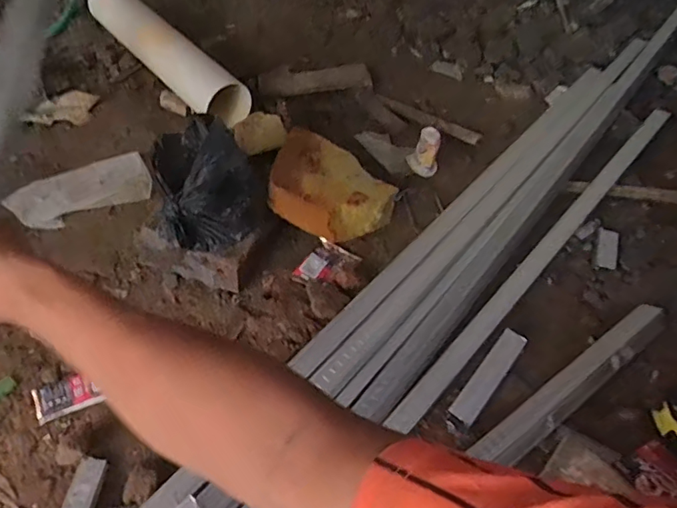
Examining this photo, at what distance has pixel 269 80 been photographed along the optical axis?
129.8 cm

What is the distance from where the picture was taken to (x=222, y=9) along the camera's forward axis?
1468 millimetres

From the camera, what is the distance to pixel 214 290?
0.903 meters

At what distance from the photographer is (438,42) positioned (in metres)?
1.416

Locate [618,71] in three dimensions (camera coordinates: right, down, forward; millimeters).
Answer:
(634, -416, 1232)

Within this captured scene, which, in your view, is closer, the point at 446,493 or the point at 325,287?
the point at 446,493

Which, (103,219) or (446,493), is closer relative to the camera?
(446,493)

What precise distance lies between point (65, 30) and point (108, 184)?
1.953 feet

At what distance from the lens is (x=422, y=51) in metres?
1.481

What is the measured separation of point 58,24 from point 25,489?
3.808 feet

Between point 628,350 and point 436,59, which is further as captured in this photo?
point 436,59

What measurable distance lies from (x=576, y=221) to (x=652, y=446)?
0.603 m

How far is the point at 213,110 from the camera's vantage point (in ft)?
3.812

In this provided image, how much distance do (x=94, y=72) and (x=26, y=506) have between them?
1.022 m

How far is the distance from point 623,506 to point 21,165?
1206 mm

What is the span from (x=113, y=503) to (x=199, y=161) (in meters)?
0.508

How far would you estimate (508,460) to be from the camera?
75.2 cm

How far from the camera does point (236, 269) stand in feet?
2.890

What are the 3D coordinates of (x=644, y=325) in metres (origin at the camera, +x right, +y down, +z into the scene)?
(0.455, 0.106, 0.811)

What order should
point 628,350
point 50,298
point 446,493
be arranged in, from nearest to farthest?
point 446,493 → point 50,298 → point 628,350

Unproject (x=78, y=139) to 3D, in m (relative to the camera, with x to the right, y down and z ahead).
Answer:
(-0.577, -0.255, 1.137)

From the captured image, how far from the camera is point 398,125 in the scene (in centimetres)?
120.0

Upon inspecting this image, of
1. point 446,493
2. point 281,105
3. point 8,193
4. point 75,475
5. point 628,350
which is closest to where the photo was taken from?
point 446,493
